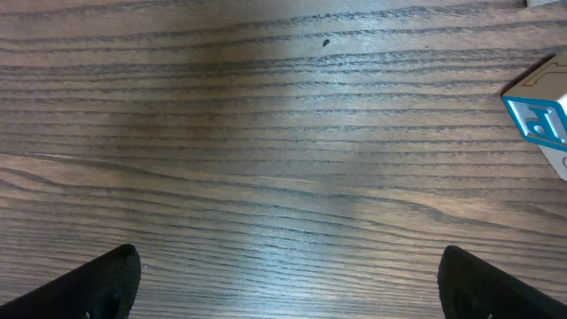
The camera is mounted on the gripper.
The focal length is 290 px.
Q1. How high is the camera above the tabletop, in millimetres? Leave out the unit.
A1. 135

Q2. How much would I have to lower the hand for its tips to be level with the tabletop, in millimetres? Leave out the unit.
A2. 54

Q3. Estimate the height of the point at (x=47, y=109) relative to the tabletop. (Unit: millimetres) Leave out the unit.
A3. 0

